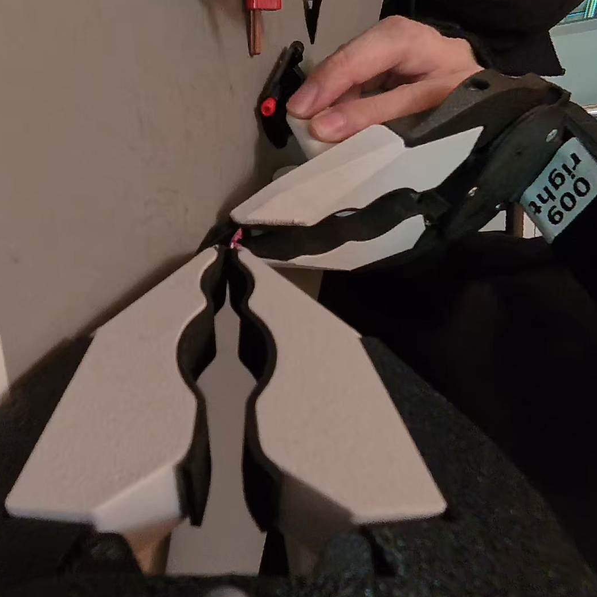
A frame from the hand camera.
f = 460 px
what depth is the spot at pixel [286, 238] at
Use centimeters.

18.0cm.

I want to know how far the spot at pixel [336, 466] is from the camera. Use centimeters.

7.2cm.

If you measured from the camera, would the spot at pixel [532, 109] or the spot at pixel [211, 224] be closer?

The spot at pixel [211, 224].

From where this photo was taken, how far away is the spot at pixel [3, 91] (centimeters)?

7.8cm.

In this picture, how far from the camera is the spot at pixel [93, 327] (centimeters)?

10.2cm.

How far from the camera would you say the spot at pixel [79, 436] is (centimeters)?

7.0cm.

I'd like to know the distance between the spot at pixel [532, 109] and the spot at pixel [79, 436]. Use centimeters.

20.4cm.

